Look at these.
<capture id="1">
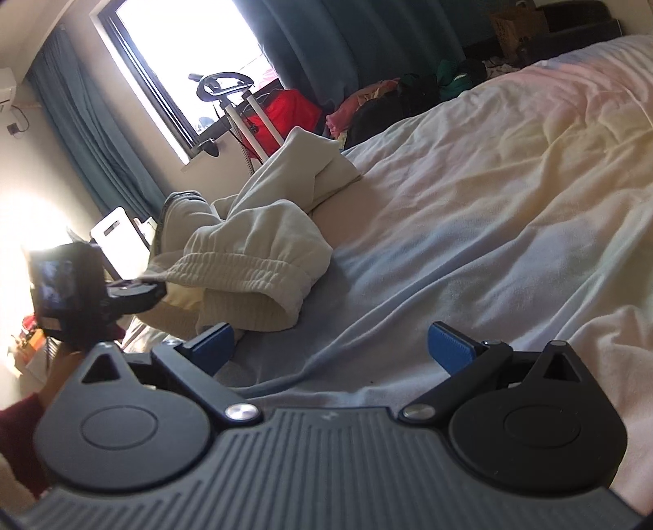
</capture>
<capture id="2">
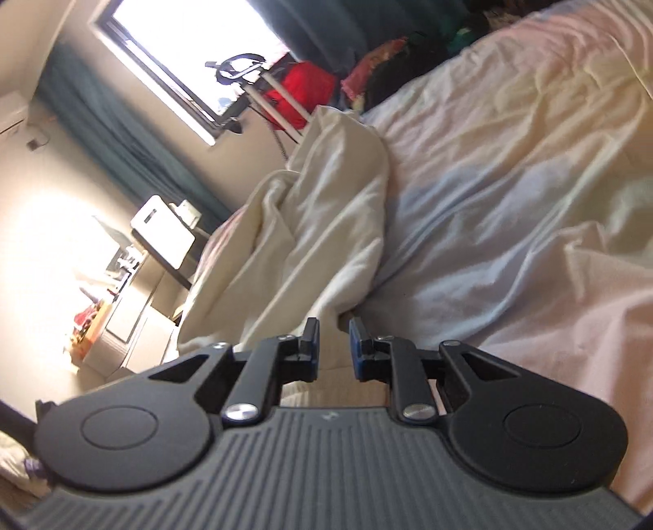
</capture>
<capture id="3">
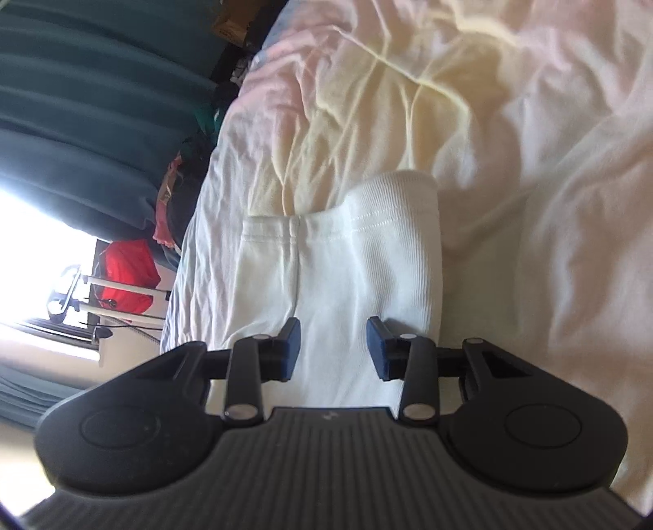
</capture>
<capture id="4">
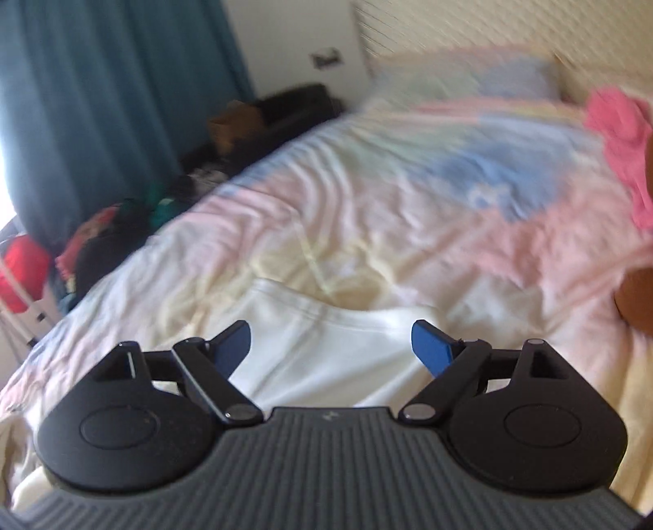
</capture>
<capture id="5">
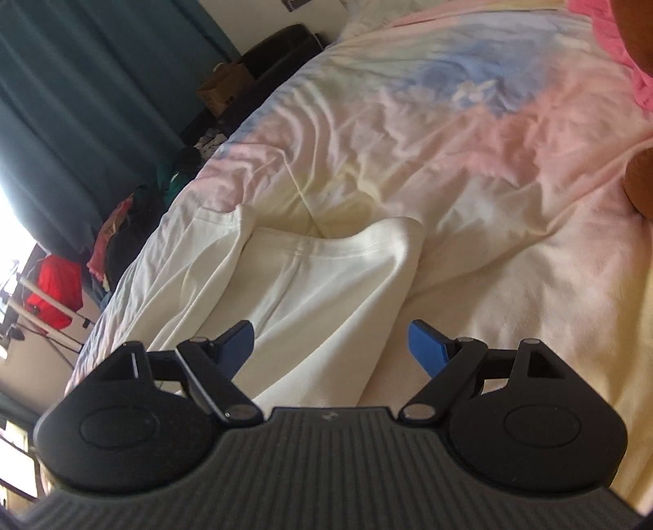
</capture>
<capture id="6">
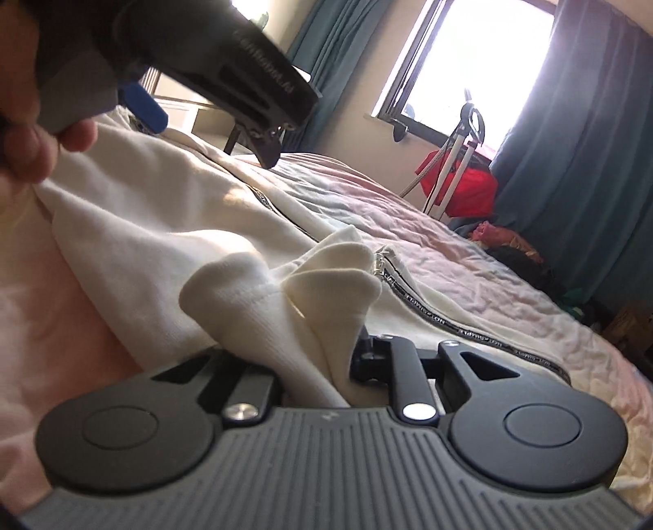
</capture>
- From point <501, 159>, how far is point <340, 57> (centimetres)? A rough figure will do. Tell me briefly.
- Looks like 122cm.
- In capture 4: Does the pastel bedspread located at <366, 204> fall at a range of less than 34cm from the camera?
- no
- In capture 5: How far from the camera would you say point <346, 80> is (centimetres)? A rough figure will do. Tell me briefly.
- It's about 55cm away.
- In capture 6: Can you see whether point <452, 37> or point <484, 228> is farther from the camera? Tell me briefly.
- Point <452, 37> is deeper.
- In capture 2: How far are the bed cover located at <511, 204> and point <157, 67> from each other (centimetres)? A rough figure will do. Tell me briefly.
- Close to 213cm.
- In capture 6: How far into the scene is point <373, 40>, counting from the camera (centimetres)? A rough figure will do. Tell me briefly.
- It's 168cm away.
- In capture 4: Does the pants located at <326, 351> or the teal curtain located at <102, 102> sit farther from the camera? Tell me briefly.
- The farther one is the teal curtain.
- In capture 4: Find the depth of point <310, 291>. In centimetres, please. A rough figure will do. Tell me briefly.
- I'd estimate 36cm.
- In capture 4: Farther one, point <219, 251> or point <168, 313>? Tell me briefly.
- Point <219, 251>.
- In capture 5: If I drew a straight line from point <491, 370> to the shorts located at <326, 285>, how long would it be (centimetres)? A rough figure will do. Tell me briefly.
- Somewhere around 20cm.
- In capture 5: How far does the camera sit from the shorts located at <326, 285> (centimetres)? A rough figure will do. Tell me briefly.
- The depth is 27cm.
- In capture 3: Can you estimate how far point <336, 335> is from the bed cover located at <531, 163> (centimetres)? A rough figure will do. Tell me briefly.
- It comes to 16cm.
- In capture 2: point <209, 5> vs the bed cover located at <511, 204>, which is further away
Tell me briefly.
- That's point <209, 5>.
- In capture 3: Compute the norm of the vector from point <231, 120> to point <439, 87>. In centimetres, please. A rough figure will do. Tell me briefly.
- My estimate is 42cm.
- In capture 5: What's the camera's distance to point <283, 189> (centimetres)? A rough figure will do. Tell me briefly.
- Roughly 43cm from the viewpoint.
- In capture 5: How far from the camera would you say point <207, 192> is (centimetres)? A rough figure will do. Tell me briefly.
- The depth is 56cm.
